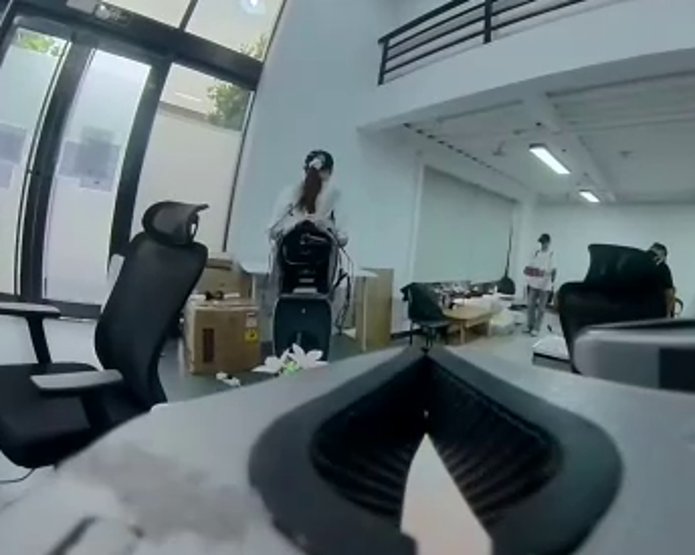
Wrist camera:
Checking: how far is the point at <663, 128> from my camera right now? around 1.78 metres
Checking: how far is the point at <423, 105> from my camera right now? around 2.39 metres
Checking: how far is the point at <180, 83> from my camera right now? around 2.42 metres
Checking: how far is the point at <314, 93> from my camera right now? around 2.87 metres
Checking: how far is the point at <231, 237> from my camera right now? around 2.92 metres
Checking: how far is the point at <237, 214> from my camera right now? around 2.82 metres
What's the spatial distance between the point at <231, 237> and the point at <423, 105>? around 2.20 metres
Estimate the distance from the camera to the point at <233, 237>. around 2.89 metres
